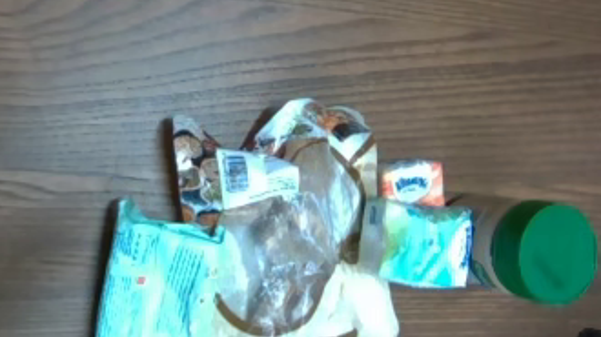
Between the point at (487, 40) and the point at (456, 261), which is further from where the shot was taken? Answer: The point at (487, 40).
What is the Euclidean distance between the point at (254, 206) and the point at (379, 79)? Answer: Around 145 millimeters.
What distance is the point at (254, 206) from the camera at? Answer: Around 377 millimeters.
